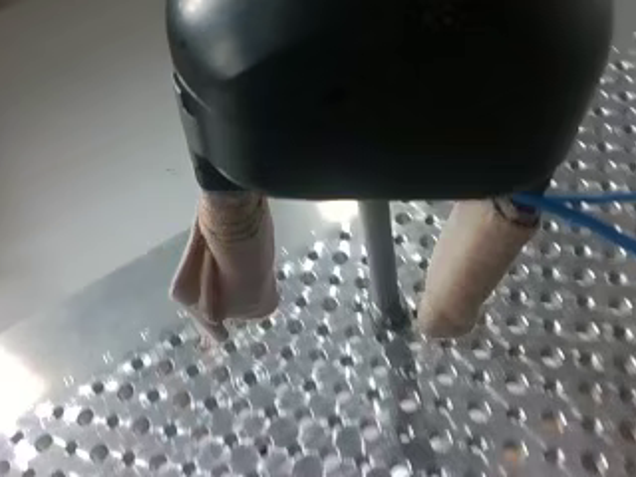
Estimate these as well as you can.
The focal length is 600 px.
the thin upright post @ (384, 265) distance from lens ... 24.6 centimeters
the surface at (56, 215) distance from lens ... 138.0 centimeters
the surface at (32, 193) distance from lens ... 143.7 centimeters
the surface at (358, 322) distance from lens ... 27.8 centimeters
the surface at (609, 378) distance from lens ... 24.2 centimeters
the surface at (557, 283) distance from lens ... 27.4 centimeters
